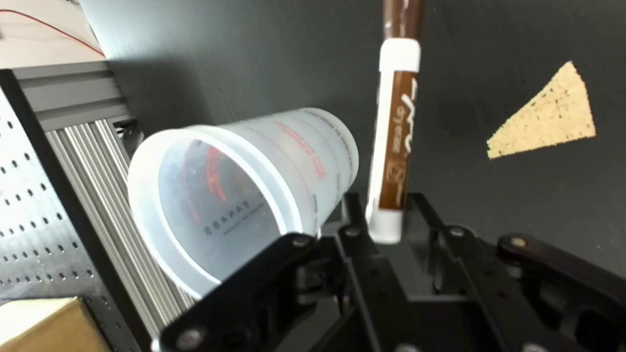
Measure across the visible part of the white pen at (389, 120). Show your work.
Real size ≈ 1.6 cm
Edge pixels: (376, 119), (413, 122)
Size in the image = sqrt((413 - 376)^2 + (122 - 119)^2) = 37 px
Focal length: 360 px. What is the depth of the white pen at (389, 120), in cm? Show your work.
Depth = focal length * real size / size in the image = 360 * 1.6 / 37 = 15.6 cm
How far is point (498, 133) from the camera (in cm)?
19.7
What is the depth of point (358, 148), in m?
0.24
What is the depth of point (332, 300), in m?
0.30
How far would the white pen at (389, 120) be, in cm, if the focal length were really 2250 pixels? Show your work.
Depth = focal length * real size / size in the image = 2250 * 1.6 / 37 = 97.3 cm
